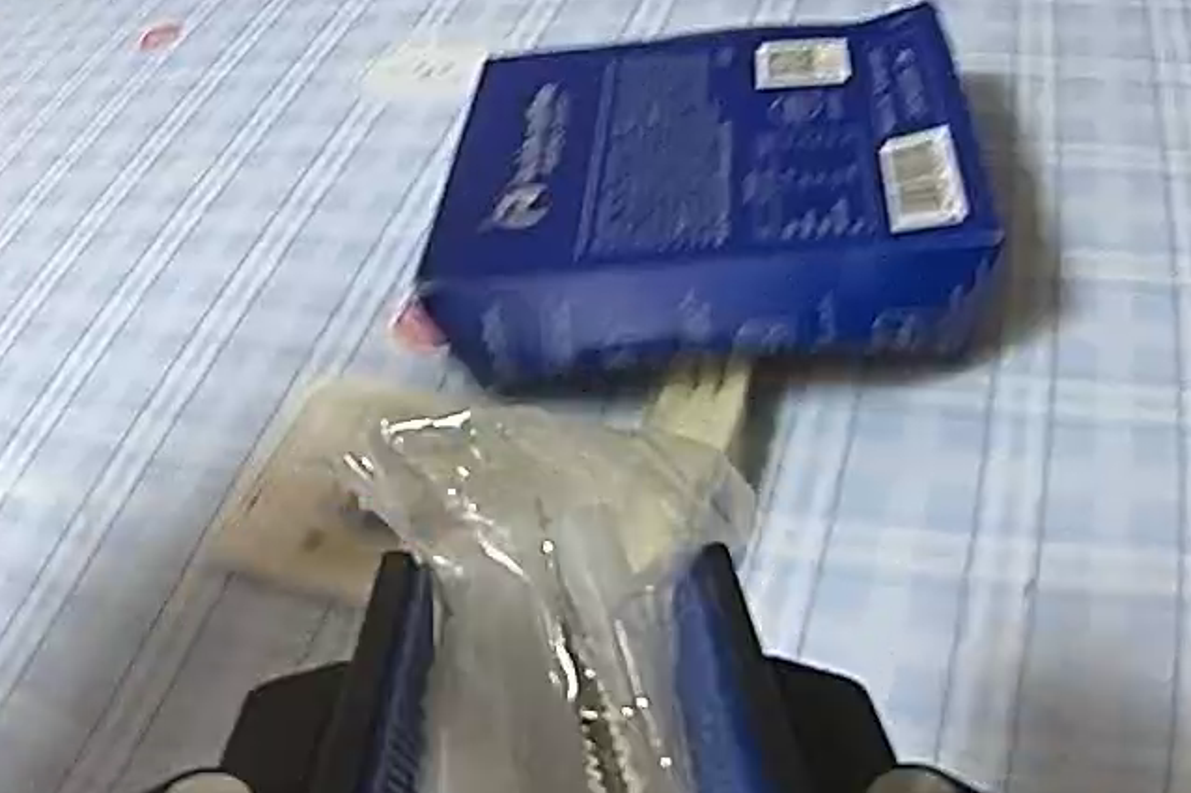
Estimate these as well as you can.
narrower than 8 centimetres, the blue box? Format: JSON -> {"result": false}
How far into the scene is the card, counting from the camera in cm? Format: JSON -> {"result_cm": 31.4}
